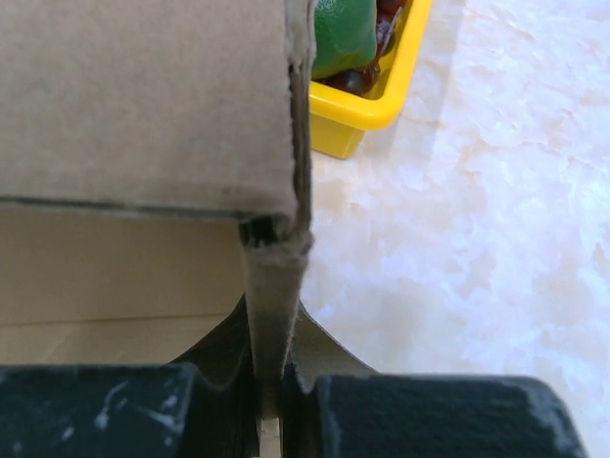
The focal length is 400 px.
gripper axis vs the green fruit located at <345, 12>: inside 2 inches? Reply YES or NO.
NO
Would a 10 inches advance of the TCP along its approach vector fall short of the green fruit located at <345, 12>? Reply YES or NO.
NO
